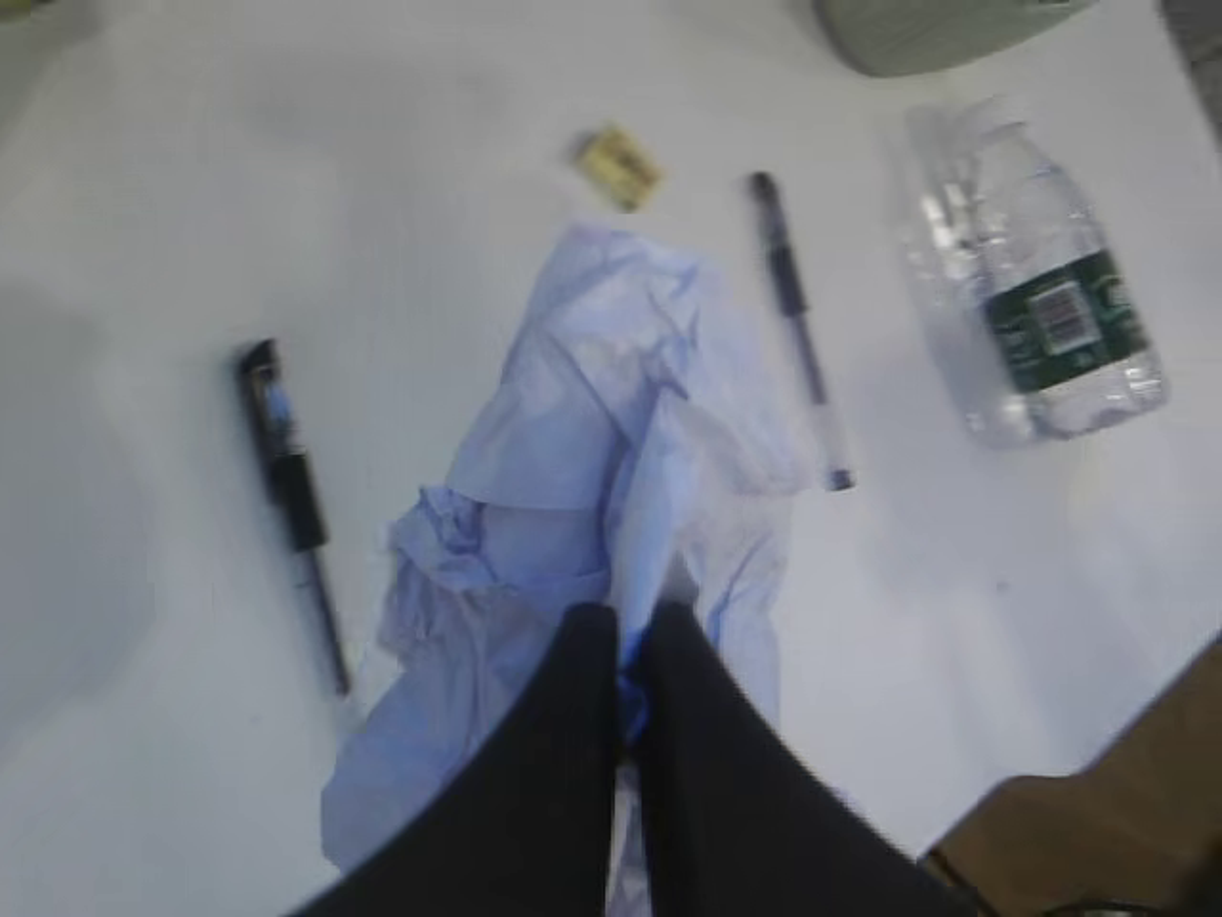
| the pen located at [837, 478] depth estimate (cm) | 42.2 |
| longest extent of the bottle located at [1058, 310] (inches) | 6.8 |
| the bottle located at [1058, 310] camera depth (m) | 0.458 |
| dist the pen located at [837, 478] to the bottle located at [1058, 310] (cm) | 14.5 |
